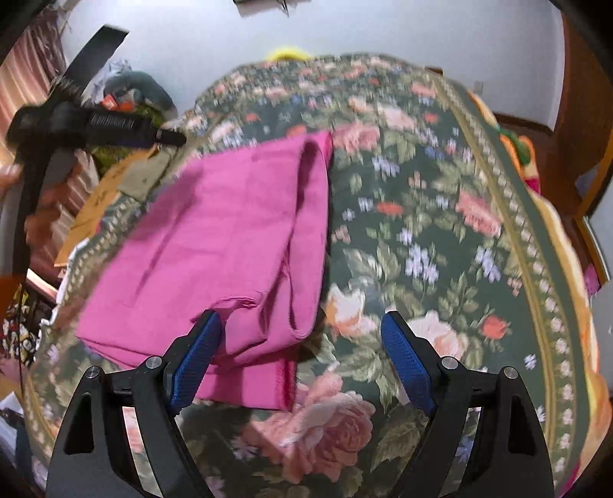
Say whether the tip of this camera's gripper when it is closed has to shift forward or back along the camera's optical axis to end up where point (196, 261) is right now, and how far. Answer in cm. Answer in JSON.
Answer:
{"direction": "forward", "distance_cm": 2.7}

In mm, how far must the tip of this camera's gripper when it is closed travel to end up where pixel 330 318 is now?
19

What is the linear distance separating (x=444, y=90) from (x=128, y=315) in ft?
1.73

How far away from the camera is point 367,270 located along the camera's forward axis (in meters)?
0.15

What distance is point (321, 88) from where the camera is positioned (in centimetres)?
32.8

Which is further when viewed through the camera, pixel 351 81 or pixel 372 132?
pixel 351 81

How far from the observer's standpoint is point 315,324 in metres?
0.13

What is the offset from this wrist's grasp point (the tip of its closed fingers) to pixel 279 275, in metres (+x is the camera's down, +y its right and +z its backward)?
(-0.024, -0.012, -0.004)

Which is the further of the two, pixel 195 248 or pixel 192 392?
pixel 195 248

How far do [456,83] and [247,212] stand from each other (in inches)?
18.28

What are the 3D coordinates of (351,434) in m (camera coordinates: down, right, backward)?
(0.088, 0.025, -0.089)

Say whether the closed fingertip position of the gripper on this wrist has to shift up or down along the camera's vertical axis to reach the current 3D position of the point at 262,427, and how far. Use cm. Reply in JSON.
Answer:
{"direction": "down", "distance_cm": 5.2}

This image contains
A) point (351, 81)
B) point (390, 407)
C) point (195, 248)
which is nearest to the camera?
point (390, 407)

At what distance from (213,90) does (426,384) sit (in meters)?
0.83

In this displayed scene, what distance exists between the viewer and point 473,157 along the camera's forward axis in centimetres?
21.1

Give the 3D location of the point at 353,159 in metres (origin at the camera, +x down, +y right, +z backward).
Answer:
(-0.099, 0.056, -0.231)

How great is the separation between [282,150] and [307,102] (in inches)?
6.58

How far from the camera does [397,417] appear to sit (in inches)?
3.65

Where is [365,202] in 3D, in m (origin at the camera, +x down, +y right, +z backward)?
(-0.045, 0.058, -0.199)

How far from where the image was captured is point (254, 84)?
517mm

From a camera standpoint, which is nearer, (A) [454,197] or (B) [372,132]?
(A) [454,197]

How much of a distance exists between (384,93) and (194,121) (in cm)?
52.8

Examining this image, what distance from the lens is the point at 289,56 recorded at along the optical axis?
106.4 cm

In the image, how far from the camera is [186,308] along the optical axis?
0.424ft

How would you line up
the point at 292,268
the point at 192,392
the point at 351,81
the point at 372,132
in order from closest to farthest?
the point at 192,392
the point at 292,268
the point at 372,132
the point at 351,81

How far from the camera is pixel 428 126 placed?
247mm

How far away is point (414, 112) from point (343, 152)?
14.9 centimetres
